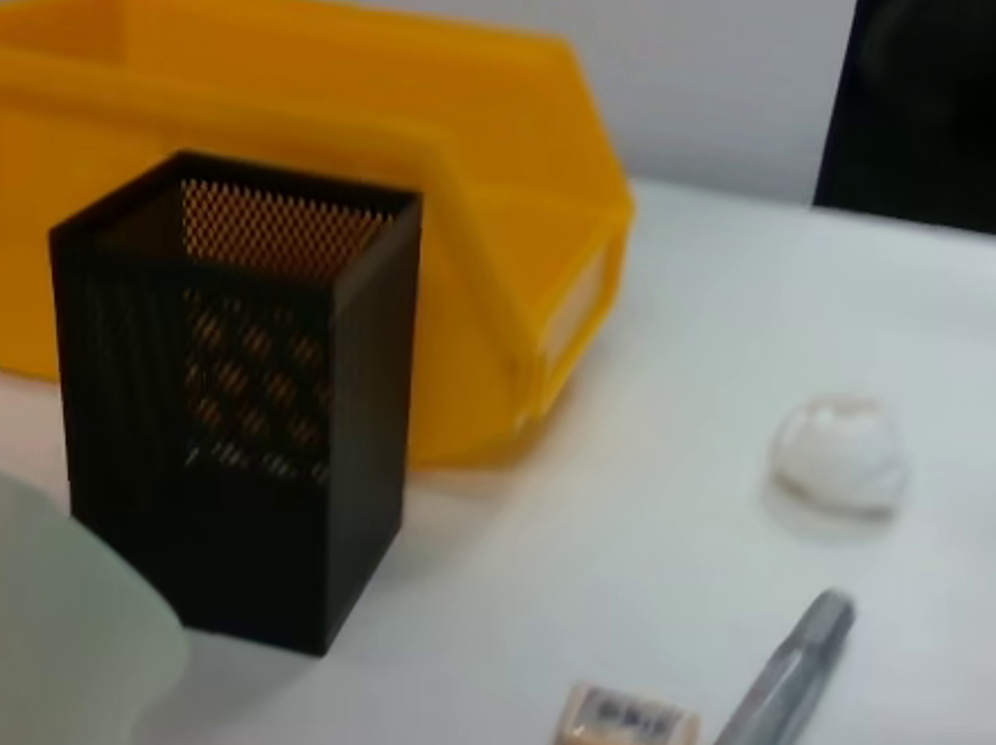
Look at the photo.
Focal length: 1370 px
Seen from the camera, the yellow bin at (68, 86) lies at a depth of 409 millimetres.
Edge to edge, the pen holder at (236, 296) spans 95 millimetres.
